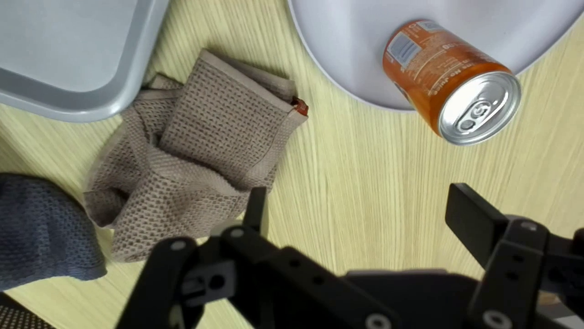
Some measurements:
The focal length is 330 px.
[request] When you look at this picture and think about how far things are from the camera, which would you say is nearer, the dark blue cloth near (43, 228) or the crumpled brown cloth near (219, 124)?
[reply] The crumpled brown cloth
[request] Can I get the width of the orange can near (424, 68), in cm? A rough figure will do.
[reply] Around 6 centimetres
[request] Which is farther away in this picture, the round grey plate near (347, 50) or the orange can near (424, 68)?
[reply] The round grey plate
